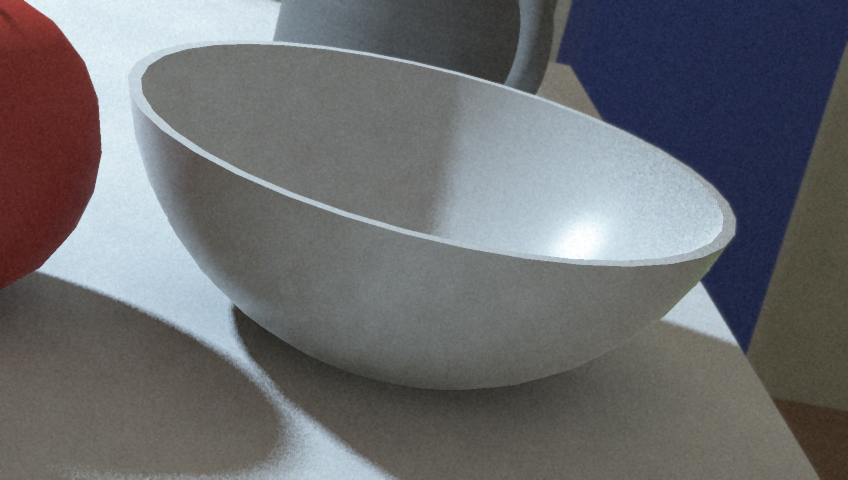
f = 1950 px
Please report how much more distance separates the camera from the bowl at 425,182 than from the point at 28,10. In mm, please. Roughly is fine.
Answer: 106
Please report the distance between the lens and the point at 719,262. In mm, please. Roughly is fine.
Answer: 2010
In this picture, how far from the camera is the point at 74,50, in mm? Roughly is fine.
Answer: 411
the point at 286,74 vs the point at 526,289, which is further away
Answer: point at 286,74
